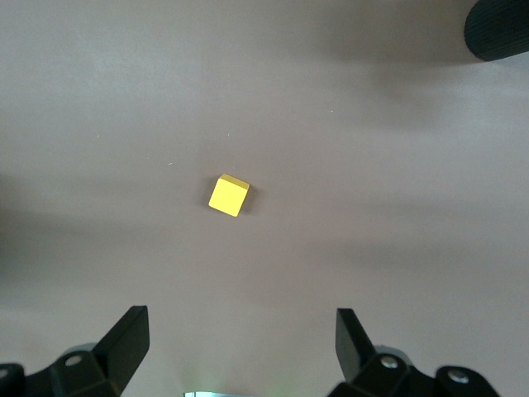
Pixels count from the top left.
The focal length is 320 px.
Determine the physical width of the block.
Approx. 54 mm

